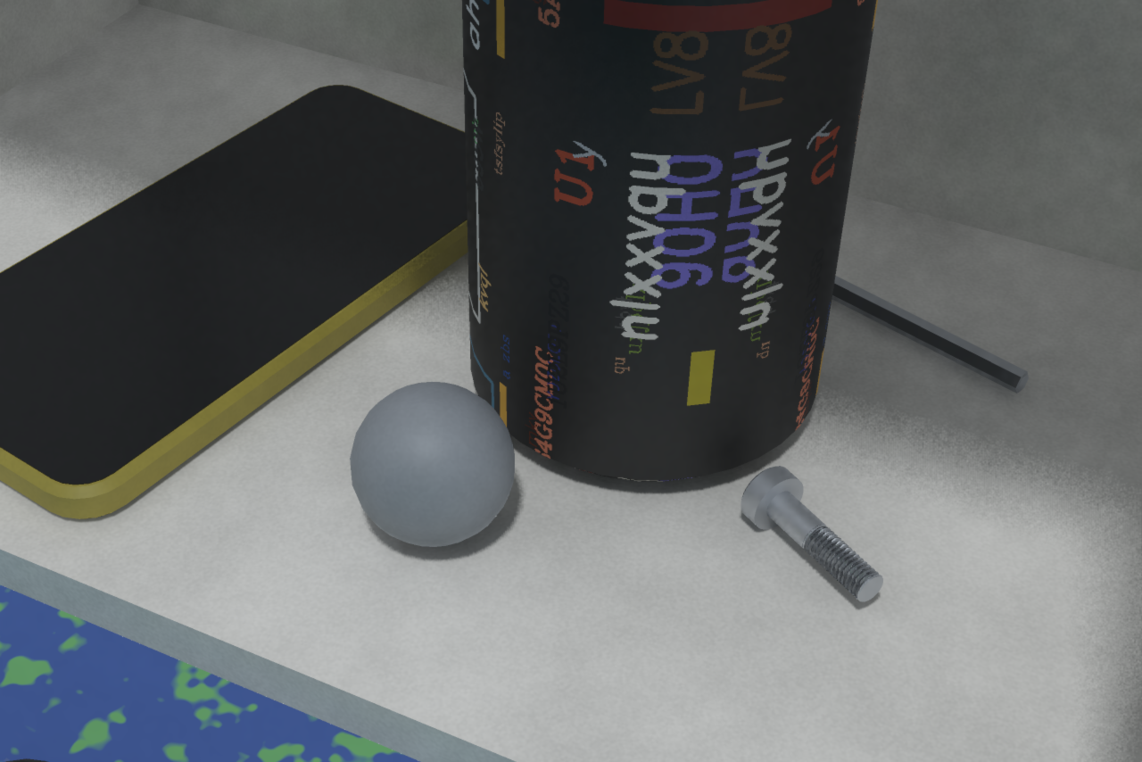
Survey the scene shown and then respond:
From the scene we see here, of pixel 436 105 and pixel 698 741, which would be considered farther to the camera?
pixel 436 105

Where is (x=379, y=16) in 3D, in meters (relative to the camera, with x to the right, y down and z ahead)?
(-0.049, -0.093, 0.417)

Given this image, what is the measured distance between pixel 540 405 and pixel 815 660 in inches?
2.63

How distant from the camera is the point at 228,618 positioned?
280mm

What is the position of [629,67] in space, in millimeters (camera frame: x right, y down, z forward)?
(9, -47, 247)

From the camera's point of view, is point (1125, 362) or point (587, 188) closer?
point (587, 188)

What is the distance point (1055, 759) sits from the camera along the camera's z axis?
26.1cm

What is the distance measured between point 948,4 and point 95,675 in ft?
0.716

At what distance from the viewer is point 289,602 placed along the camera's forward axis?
28.3 cm

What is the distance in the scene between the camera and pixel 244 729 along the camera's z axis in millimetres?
275

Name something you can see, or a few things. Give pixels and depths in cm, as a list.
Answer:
- bolt [817, 539]: 28.7 cm

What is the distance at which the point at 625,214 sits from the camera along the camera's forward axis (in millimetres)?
264

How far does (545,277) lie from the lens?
27.8cm

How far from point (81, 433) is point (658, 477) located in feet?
0.352

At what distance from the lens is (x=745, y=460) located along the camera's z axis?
11.96 inches

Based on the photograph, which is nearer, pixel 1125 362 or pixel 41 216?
pixel 1125 362

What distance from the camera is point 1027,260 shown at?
0.366 meters

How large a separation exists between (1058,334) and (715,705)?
0.128m
